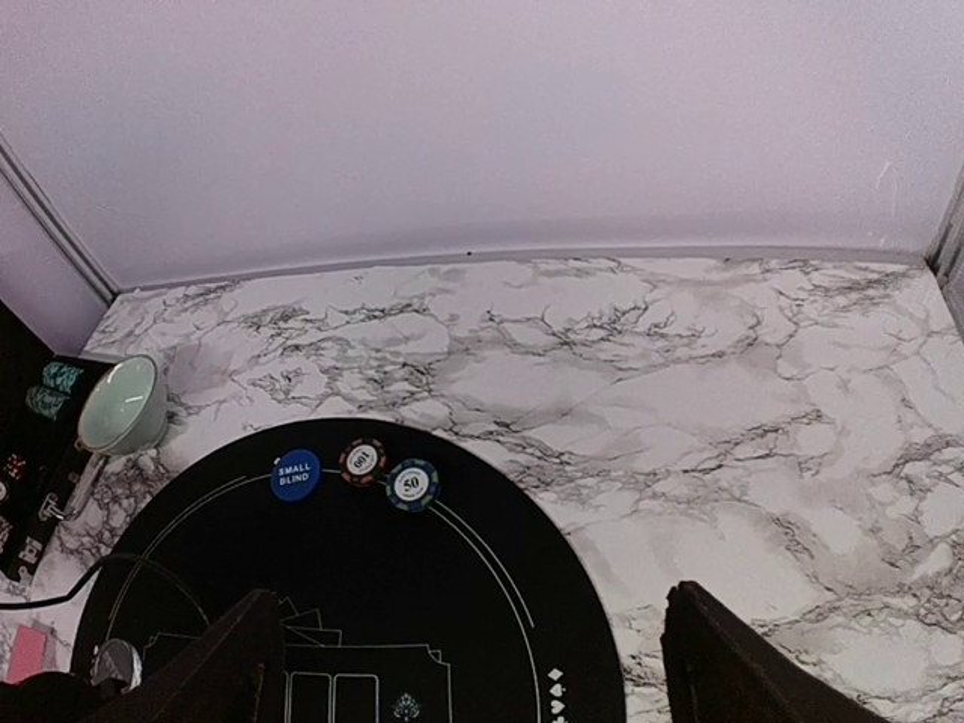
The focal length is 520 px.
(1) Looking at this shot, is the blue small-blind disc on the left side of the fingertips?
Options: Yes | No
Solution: Yes
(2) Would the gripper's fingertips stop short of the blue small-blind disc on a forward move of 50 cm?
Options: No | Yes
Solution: No
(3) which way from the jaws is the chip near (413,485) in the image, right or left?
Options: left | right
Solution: left
